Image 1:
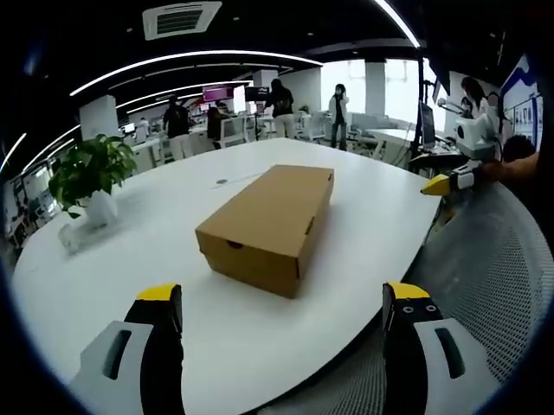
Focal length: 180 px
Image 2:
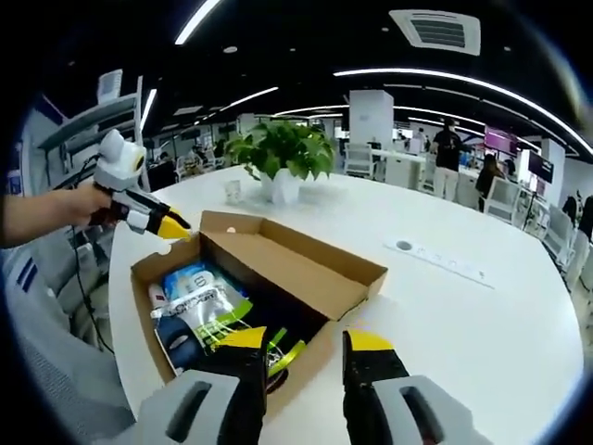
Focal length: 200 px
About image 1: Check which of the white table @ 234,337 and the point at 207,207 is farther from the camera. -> The point at 207,207
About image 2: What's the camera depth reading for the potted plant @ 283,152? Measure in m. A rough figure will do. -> 0.56 m
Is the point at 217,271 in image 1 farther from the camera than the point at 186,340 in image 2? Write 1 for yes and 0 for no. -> 1
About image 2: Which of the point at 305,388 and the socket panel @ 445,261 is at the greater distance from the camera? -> The socket panel @ 445,261
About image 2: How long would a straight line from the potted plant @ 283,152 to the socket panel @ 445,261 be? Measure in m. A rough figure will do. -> 0.54 m
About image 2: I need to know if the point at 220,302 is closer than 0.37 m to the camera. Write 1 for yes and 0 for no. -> 1
